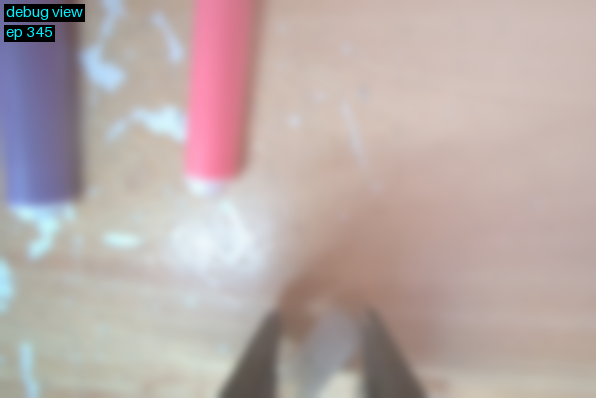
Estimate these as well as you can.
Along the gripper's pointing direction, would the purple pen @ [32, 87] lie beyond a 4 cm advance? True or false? False.
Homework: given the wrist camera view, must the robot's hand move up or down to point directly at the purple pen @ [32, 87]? Up.
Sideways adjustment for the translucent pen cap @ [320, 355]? Right by 0.1 cm.
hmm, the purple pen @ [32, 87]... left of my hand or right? Left.
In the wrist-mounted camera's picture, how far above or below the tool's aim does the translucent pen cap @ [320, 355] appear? Down by 0.6 cm.
